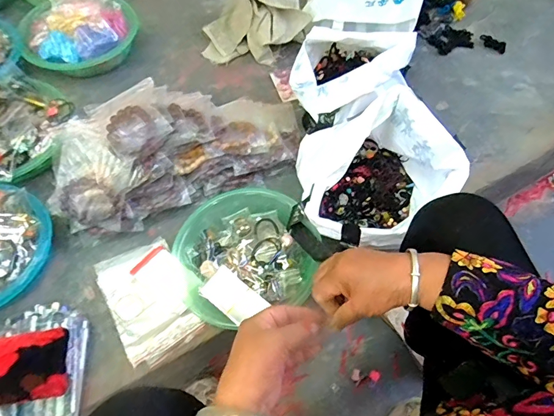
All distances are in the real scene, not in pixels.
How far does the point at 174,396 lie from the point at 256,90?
67.5 centimetres

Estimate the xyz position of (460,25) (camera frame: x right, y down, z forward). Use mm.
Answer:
(489, -484, 1003)

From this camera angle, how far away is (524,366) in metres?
0.340

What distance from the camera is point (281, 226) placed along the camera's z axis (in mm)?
720

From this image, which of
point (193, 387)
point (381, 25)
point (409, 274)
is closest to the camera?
point (409, 274)

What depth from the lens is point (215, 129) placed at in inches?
29.09

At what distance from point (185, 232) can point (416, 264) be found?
43.5 centimetres

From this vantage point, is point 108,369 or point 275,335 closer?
point 275,335

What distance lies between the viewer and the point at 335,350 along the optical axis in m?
0.822

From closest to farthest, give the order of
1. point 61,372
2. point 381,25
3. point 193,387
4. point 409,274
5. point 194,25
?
1. point 409,274
2. point 61,372
3. point 193,387
4. point 381,25
5. point 194,25

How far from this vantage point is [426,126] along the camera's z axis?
625mm

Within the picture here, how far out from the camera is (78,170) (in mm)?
726

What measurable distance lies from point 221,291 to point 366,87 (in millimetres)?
464

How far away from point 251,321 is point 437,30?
923mm

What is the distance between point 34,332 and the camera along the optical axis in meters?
0.640

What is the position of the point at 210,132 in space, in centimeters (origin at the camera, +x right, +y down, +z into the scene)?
(-11.0, -13.2, 73.2)

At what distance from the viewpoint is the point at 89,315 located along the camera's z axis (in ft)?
2.304

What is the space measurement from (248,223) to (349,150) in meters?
0.217

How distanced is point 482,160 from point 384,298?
0.577 metres

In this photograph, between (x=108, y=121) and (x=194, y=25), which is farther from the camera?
(x=194, y=25)

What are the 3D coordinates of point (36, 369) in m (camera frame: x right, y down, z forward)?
(-0.325, 0.225, 0.607)

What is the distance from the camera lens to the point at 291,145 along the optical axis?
0.812m

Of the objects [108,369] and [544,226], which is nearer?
[108,369]
